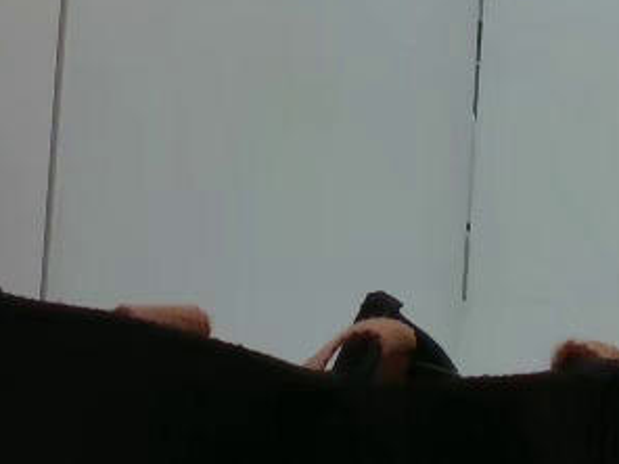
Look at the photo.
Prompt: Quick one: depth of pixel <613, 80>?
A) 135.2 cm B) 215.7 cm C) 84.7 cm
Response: C)

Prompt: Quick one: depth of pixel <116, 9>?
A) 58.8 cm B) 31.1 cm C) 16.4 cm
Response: A)

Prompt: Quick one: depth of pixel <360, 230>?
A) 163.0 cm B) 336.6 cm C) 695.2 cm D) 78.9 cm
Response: D)

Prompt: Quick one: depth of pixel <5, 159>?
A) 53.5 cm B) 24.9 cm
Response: A)

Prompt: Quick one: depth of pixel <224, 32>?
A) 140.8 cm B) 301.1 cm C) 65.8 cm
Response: C)

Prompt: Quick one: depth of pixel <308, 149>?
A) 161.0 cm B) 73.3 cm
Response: B)

